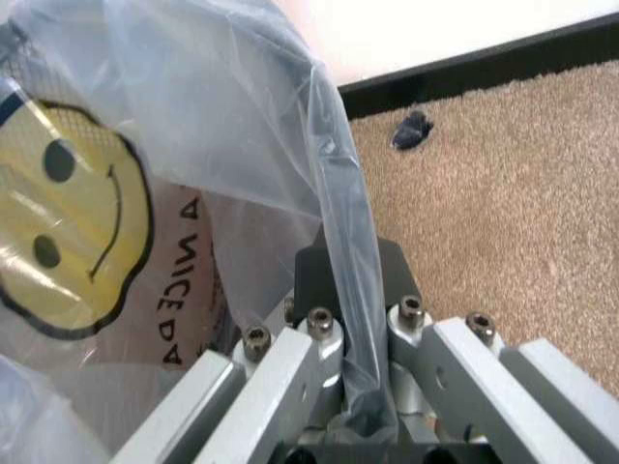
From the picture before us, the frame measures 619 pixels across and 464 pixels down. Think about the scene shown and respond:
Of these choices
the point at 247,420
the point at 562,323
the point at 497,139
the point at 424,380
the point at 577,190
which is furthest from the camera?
the point at 497,139

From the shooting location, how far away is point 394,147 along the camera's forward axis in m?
0.454

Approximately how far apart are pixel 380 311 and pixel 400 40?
1.286ft

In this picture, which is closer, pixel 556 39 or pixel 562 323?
pixel 562 323

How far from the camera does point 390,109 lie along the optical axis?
472mm

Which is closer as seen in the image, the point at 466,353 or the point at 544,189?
the point at 466,353

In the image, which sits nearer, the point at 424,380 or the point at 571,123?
the point at 424,380

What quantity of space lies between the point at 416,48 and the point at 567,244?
24.9cm

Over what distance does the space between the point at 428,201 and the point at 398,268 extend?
330 mm

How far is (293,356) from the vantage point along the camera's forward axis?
0.247 feet

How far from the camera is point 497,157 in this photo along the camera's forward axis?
0.403 metres

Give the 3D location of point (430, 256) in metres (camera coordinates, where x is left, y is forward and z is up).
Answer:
(-0.152, 0.384, -0.020)

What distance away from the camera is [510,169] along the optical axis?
39.2 centimetres

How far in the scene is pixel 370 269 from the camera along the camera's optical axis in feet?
0.311

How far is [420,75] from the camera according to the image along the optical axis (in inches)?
17.09

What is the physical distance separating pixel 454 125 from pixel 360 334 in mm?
418

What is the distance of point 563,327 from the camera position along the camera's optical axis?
0.315 metres

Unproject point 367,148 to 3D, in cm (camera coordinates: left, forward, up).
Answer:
(-9.0, 46.8, 9.6)

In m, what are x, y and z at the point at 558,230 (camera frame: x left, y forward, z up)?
(-0.283, 0.349, 0.003)

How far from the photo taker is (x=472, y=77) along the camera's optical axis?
43.1 centimetres

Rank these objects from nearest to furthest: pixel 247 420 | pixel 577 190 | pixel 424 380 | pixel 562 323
pixel 247 420, pixel 424 380, pixel 562 323, pixel 577 190

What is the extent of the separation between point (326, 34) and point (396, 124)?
0.141 metres

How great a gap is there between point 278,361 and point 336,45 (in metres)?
0.406
